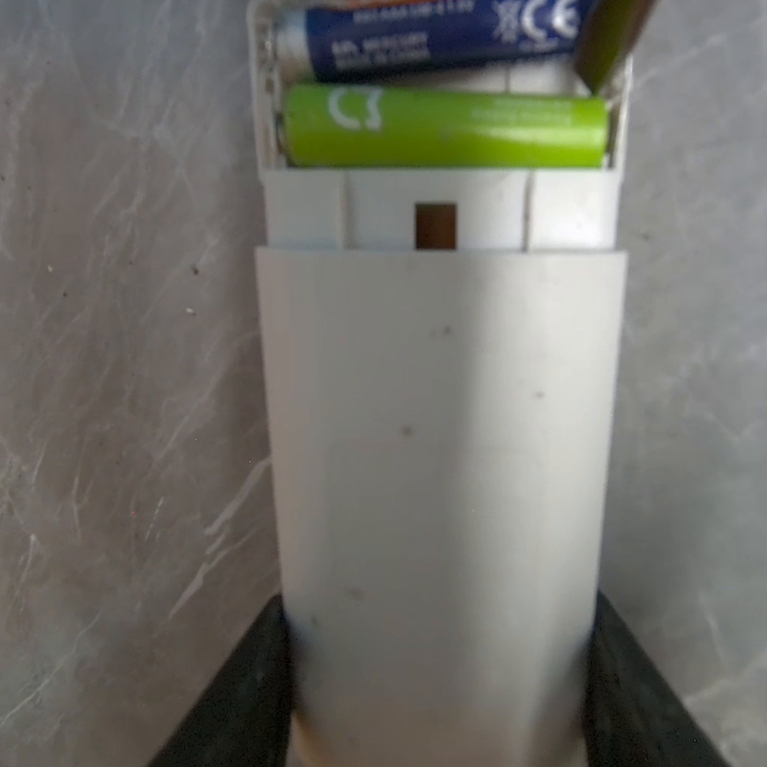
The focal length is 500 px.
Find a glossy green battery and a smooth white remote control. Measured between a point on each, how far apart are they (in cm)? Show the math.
Glossy green battery: at (445, 132), depth ≈ 6.7 cm
Smooth white remote control: at (441, 442), depth ≈ 7.2 cm
Difference in the image plane ≈ 4.0 cm
Depth difference = 7.2 - 6.7 = 0.5 cm
Straight-line distance = sqrt(difference in the image plane^2 + depth difference^2) = sqrt(4.0^2 + 0.5^2) = 4.0 cm
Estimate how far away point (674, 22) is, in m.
0.07
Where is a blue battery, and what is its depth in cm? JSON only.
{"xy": [438, 27], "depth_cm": 6.6}
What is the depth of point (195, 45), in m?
0.10
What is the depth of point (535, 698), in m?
0.08
